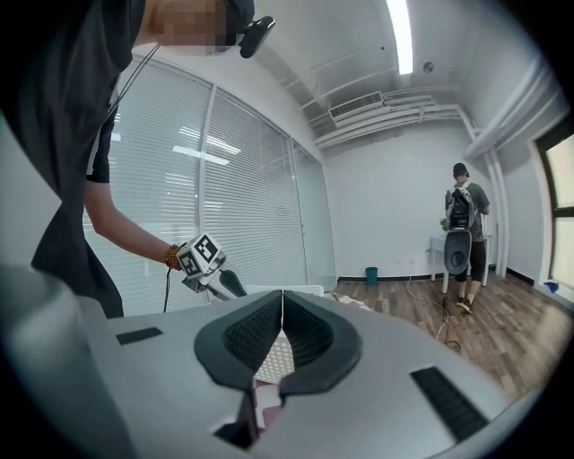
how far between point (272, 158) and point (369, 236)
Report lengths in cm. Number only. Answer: 204.9
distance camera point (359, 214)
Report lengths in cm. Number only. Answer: 226.0
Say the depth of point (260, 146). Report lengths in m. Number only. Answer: 1.143
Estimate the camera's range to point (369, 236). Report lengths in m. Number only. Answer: 2.173
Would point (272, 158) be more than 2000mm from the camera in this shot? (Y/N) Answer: N.
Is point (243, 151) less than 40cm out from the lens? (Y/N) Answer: N.
